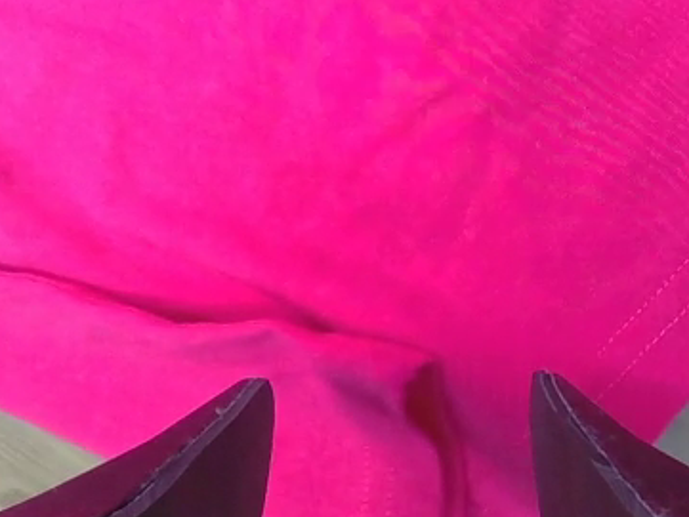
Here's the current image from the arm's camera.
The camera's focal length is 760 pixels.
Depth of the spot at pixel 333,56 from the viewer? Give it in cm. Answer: Roughly 17.4 cm.
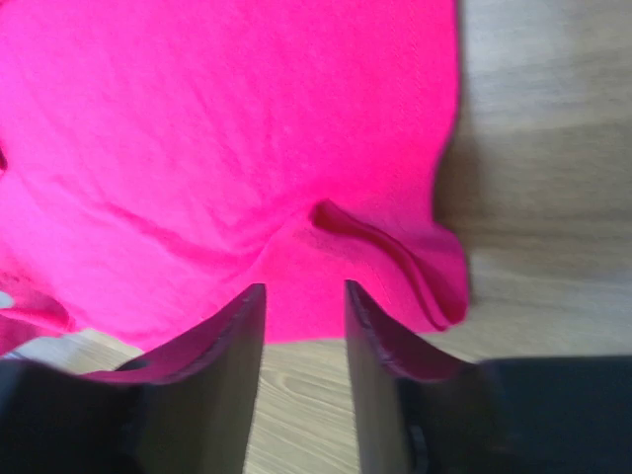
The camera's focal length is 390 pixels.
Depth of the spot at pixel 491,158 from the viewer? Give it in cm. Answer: Roughly 13.7 cm.
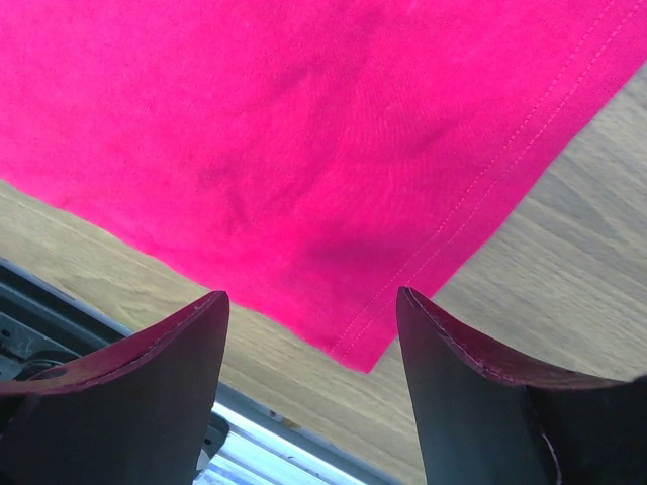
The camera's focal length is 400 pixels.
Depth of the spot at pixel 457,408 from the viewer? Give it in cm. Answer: Roughly 8.2 cm.
